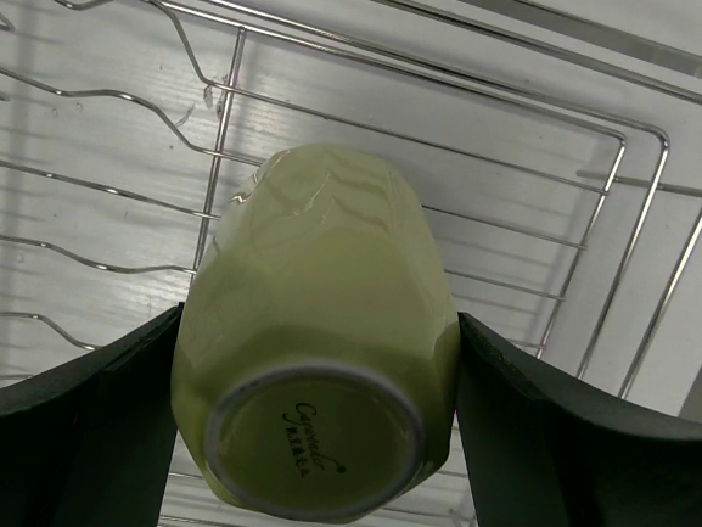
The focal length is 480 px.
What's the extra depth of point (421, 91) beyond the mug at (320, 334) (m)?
0.157
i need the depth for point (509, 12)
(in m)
0.238
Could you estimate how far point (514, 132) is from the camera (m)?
0.255
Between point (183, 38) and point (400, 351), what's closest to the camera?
point (400, 351)
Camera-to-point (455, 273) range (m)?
0.273
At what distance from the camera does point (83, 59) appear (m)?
0.230
